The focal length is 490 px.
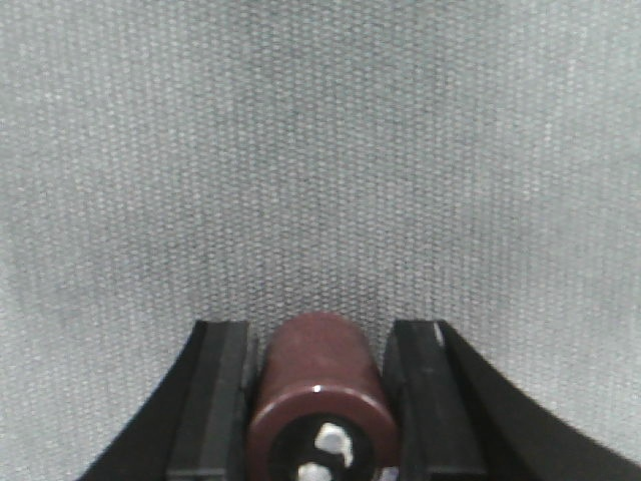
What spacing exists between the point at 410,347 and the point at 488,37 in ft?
0.256

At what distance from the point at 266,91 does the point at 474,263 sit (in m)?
0.070

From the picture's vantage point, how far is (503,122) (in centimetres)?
12.7

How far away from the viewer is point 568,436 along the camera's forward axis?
71mm

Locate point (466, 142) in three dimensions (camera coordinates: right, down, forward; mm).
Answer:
(38, -21, 128)

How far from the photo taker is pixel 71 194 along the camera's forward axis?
128 mm

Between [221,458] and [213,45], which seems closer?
[221,458]

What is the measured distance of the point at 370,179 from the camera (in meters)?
0.129

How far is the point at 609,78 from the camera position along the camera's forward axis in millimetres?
125

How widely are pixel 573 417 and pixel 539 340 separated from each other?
25 mm

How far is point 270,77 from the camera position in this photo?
12.4 cm

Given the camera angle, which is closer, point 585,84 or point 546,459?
point 546,459

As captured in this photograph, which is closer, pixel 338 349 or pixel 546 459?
pixel 546 459

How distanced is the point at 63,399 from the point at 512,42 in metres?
0.151

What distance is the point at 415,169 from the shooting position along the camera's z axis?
129 mm

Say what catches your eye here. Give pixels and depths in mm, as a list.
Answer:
- grey mat (321, 151): 127 mm
- cylindrical capacitor (321, 392): 89 mm

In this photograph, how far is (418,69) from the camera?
12.4cm

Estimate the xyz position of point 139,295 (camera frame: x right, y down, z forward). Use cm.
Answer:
(-4.8, 1.9, 13.3)
